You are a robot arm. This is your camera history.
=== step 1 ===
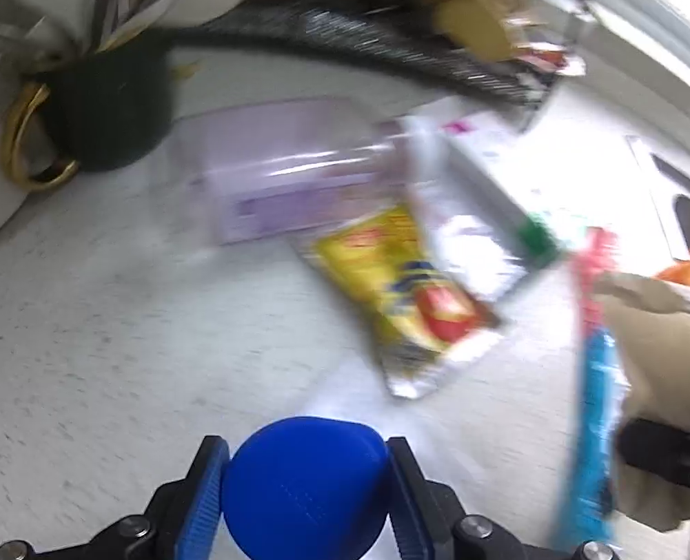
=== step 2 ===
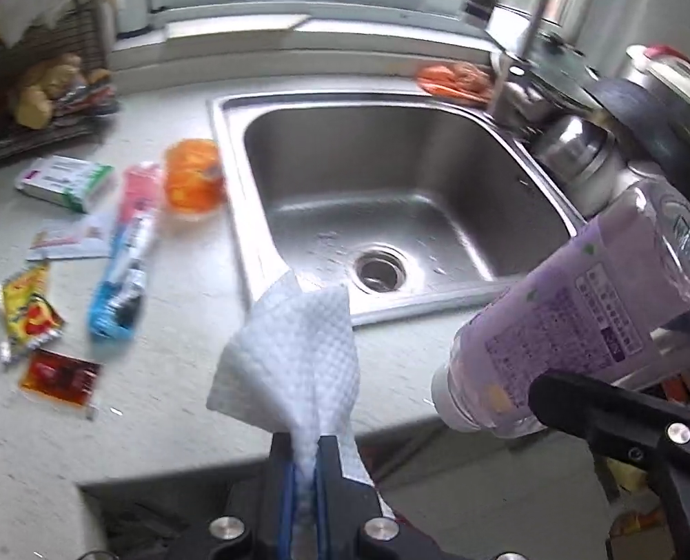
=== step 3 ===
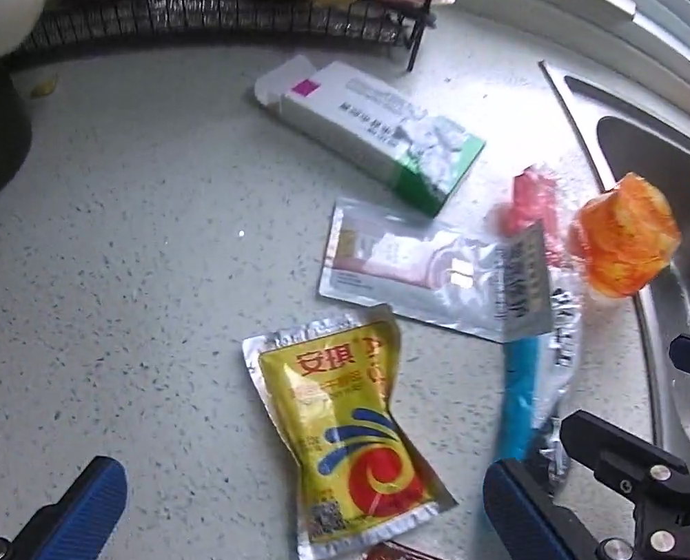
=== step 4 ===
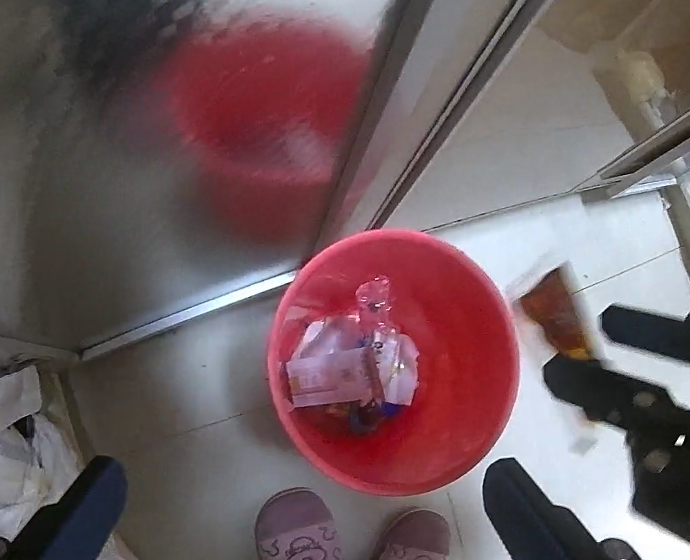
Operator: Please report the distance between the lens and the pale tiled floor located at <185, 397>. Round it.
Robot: 18 in.
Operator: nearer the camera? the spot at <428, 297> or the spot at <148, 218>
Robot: The spot at <148, 218>.
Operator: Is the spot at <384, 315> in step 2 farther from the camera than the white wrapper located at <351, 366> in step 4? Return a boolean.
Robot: False
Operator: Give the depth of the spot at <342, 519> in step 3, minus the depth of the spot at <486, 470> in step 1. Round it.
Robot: -1 in.
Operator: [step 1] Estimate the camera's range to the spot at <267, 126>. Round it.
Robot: 8 in.
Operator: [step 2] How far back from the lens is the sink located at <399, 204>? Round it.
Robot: 28 in.
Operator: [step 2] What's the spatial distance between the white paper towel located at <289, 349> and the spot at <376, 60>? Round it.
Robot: 25 in.
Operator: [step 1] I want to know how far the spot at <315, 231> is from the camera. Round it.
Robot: 8 in.
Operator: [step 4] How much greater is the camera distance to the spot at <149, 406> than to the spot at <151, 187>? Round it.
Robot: 10 in.
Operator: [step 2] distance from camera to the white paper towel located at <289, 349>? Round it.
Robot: 5 in.
